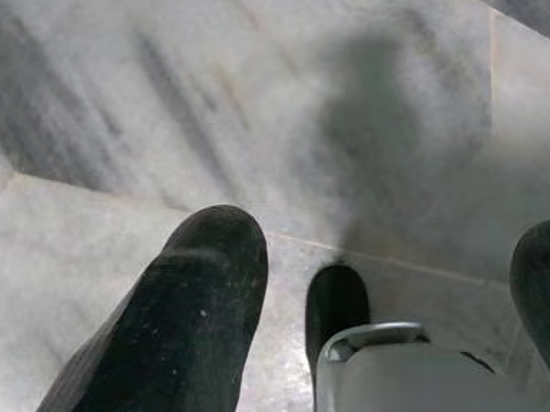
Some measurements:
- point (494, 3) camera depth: 65.2 cm
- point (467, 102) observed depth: 64.8 cm
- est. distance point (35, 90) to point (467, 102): 49.2 cm
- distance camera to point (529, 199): 63.4 cm
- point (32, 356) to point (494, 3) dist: 65.3 cm
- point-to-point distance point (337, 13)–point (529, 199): 30.7 cm
